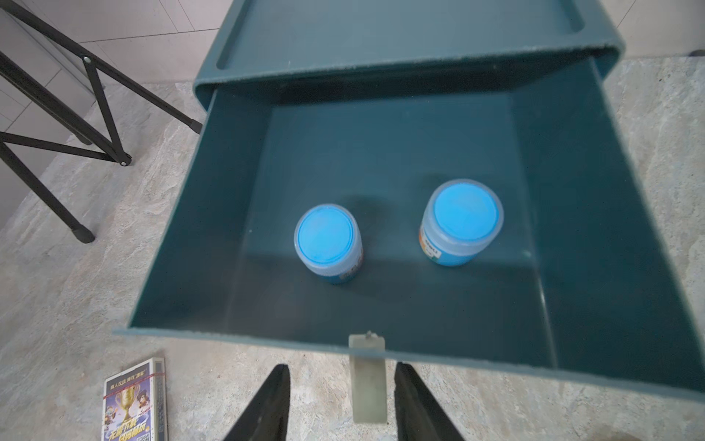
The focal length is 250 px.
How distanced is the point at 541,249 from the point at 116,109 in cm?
79.3

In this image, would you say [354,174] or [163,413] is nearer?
[354,174]

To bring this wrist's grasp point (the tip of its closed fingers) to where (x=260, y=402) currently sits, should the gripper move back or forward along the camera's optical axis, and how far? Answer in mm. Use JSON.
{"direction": "back", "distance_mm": 24}

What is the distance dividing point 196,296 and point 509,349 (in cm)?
16.2

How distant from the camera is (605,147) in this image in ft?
0.32

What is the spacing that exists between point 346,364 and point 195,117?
51.8cm

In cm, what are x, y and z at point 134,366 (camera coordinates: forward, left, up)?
(29.0, 24.4, -14.7)

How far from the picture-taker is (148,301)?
10.3 centimetres

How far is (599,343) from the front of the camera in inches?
3.81

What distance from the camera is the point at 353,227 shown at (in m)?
0.12

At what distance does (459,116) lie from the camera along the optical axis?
0.18m

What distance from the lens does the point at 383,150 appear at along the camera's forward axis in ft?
0.58

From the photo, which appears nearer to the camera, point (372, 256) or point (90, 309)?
point (372, 256)

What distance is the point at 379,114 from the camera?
0.618 ft

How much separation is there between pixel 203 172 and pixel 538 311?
18.8cm

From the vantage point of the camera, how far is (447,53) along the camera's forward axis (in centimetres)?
11.1

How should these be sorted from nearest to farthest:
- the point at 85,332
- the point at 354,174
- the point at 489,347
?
the point at 489,347, the point at 354,174, the point at 85,332

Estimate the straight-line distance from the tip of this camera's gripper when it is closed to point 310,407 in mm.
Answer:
207

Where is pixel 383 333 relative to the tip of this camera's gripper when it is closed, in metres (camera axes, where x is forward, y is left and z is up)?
(0.041, -0.022, -0.001)

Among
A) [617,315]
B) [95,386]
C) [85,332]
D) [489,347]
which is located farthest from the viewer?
[85,332]

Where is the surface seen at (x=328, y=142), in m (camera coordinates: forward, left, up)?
(0.187, 0.011, 0.063)

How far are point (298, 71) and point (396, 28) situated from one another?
2.12 inches

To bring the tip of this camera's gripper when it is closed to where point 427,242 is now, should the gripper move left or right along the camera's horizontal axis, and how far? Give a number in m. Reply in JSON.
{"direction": "right", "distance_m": 0.046}

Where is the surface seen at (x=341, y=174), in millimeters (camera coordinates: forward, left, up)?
(176, 1, 38)

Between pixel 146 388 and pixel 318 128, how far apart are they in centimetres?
32.5

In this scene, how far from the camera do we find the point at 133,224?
0.40 m

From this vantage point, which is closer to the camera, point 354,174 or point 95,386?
point 354,174
